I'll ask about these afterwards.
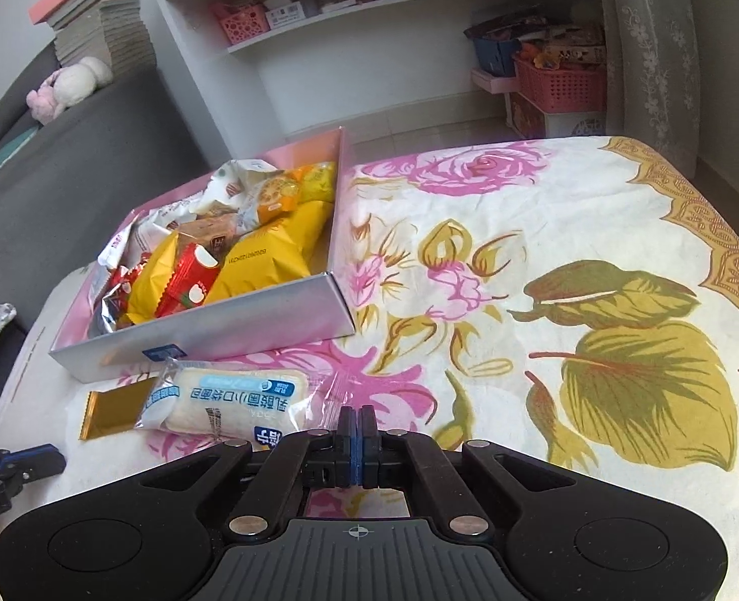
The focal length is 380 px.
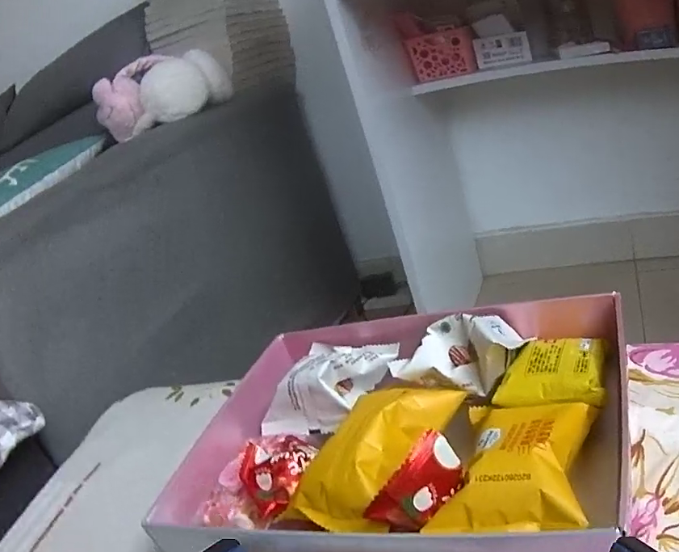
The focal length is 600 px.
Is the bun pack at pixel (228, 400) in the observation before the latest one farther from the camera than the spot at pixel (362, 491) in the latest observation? No
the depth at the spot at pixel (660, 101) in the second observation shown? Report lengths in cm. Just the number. 99.2
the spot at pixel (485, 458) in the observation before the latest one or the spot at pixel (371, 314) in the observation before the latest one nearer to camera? spot at pixel (485, 458) in the observation before the latest one
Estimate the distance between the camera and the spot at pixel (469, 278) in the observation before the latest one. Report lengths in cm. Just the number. 21.5
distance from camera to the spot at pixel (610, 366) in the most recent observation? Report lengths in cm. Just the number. 32.5
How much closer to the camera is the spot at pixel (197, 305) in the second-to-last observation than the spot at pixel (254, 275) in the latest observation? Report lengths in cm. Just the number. 75.2
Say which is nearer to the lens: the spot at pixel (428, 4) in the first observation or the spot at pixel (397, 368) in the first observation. spot at pixel (397, 368) in the first observation
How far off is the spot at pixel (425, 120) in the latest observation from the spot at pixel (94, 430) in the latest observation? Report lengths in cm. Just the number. 75.3
